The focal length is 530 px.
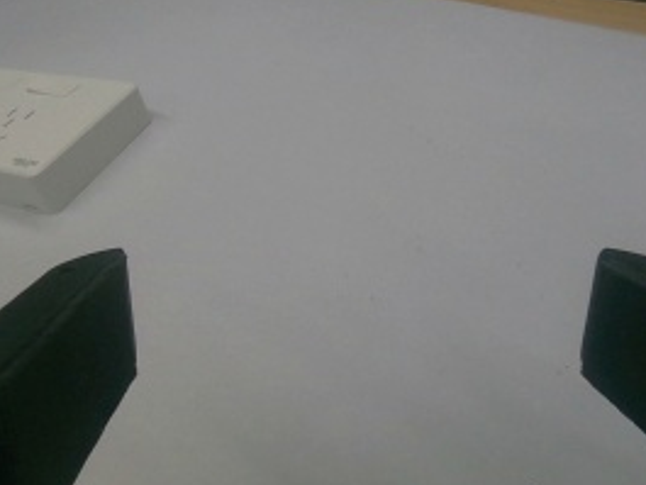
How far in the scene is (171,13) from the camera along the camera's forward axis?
1.420 feet

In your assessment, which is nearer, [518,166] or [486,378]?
[486,378]

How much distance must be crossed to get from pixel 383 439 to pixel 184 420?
6.5 centimetres

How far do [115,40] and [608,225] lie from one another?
366mm

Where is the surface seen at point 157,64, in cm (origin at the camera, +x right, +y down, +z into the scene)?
(-11.7, -12.5, 36.6)

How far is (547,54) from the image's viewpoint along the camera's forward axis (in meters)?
0.33

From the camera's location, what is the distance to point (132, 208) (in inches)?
10.03

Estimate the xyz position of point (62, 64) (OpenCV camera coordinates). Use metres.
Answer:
(-0.193, -0.132, 0.381)

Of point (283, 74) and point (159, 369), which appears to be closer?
point (159, 369)

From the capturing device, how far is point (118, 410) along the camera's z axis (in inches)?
6.98

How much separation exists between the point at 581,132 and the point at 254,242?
0.17m

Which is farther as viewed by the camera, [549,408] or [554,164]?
[554,164]

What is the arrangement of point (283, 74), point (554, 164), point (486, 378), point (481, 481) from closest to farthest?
point (481, 481) → point (486, 378) → point (554, 164) → point (283, 74)

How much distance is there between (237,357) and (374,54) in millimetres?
240

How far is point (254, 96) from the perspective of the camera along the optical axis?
0.32 meters

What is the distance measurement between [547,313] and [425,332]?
1.77 inches

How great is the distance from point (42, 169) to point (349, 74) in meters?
0.19

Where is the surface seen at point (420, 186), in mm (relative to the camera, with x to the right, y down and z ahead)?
(45, -26, 251)

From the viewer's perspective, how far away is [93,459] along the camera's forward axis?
16.6 centimetres

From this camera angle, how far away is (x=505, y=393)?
17.4cm

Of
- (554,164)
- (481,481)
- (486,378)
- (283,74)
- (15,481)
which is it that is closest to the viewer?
(15,481)

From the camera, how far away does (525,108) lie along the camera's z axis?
292 millimetres

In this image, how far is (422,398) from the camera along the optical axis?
17.4 centimetres
